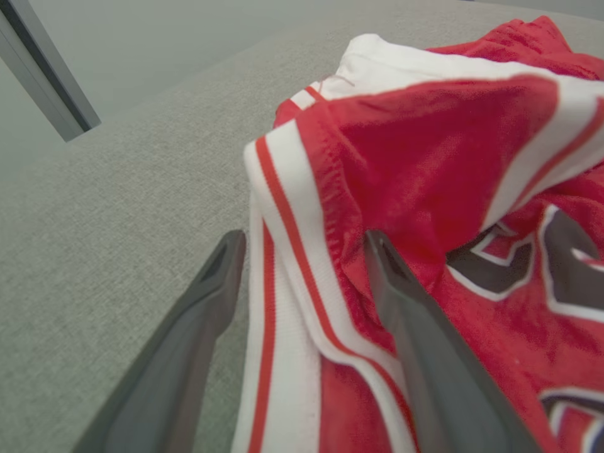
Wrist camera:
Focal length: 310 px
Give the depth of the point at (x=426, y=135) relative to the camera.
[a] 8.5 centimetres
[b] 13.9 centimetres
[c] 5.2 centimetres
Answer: a
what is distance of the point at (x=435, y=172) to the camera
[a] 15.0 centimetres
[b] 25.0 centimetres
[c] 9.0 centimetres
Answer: c
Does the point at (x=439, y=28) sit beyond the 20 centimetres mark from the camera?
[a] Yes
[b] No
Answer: a
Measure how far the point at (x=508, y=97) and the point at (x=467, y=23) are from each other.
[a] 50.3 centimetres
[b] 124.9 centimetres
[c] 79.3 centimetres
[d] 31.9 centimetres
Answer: d
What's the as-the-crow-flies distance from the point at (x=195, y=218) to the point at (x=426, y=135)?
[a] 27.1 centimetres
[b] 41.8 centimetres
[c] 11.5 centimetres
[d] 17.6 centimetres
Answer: c
